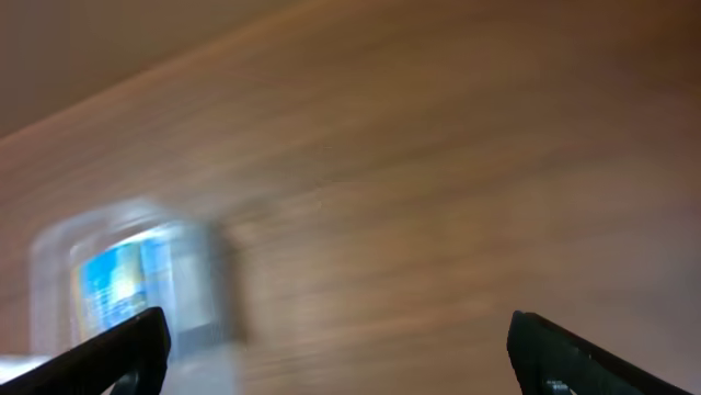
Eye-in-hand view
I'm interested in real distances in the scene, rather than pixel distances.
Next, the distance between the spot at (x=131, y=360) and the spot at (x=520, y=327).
3.6 inches
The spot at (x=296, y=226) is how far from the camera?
14.6 inches
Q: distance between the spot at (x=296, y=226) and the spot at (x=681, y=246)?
13.0 inches
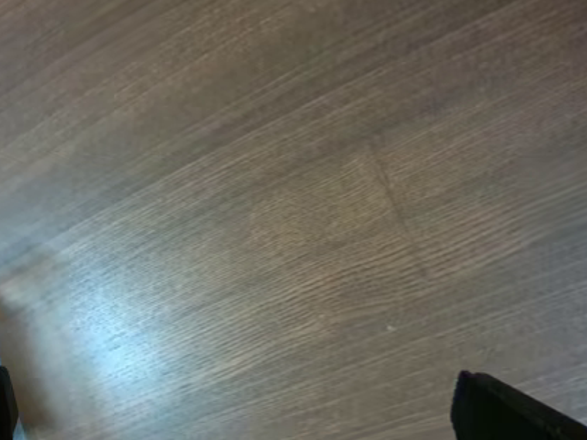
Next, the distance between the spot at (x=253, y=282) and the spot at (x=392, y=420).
5.0 inches
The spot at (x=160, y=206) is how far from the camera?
13.2 inches
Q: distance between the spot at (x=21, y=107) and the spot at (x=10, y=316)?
6.8 inches
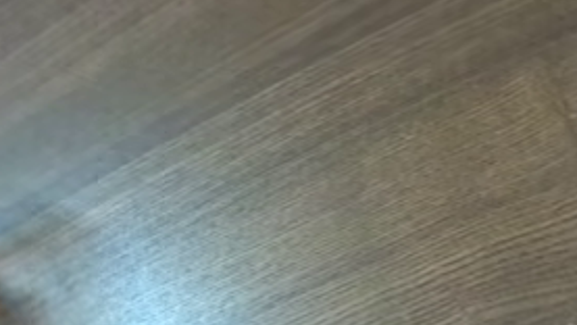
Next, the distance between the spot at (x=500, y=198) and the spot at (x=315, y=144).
3.6 inches
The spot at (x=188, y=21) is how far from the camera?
14.3 inches
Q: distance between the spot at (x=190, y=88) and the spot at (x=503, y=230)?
6.8 inches
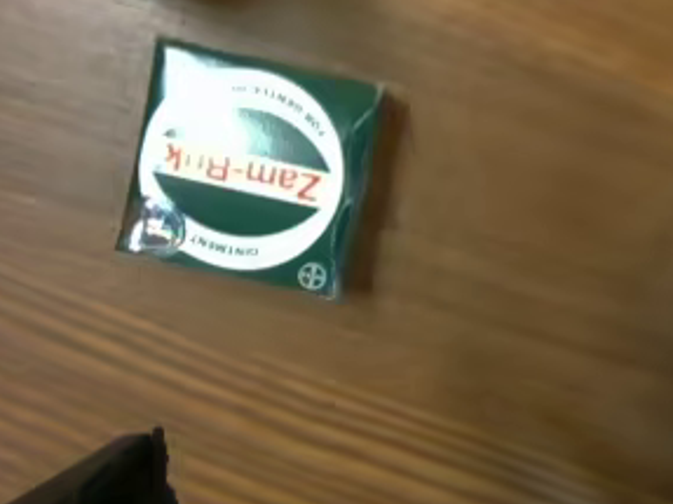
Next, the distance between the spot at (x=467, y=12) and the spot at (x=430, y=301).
3.6 inches
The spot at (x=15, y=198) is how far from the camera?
10.0 inches
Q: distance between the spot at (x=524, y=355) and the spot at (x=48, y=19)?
7.1 inches
